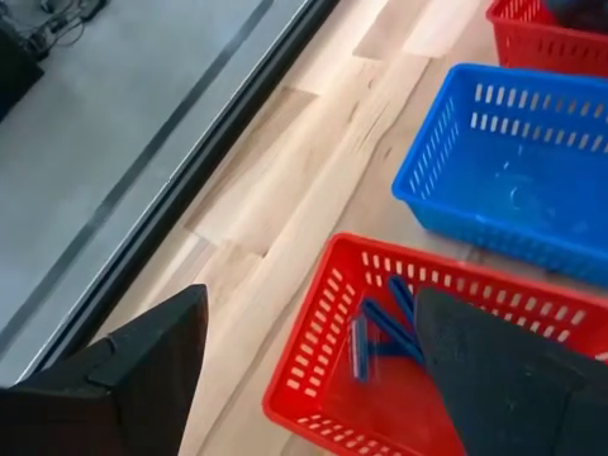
the spot at (200,76) depth from viewpoint (millimetres): 2003
the spot at (561,278) depth from viewpoint (millimetres): 254
the spot at (286,175) depth from viewpoint (millimetres): 350
the spot at (213,351) depth from viewpoint (millimetres): 272
the spot at (460,327) depth from viewpoint (millimetres): 87
